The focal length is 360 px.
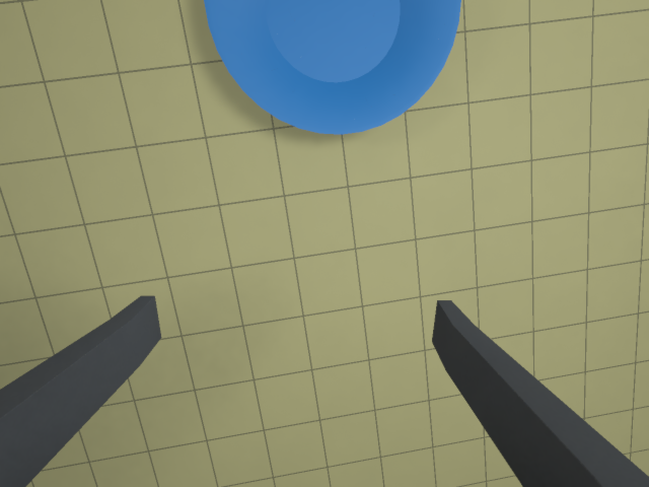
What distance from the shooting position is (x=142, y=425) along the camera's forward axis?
9.86 inches

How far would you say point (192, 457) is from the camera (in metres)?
0.259

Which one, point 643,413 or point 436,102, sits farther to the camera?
point 643,413

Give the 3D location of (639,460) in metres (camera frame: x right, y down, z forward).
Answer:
(0.263, 0.181, 0.297)

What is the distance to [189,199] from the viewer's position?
0.223 metres

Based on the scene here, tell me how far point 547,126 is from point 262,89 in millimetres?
185

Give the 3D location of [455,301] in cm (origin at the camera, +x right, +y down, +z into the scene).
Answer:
(9.4, 4.2, 25.3)

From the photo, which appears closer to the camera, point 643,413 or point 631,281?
point 631,281

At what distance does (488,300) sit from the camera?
25.5cm

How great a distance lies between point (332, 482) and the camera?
0.899ft

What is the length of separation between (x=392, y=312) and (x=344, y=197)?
89 mm

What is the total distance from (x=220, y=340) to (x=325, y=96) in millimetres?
172

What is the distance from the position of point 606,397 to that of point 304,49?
0.341 metres

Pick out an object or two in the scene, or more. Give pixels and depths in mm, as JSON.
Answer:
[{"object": "plate", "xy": [334, 56], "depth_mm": 210}]

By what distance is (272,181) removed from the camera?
0.225 m

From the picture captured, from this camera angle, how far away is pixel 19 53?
19.9 cm

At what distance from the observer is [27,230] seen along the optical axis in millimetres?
218

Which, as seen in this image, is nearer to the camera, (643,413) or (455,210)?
(455,210)
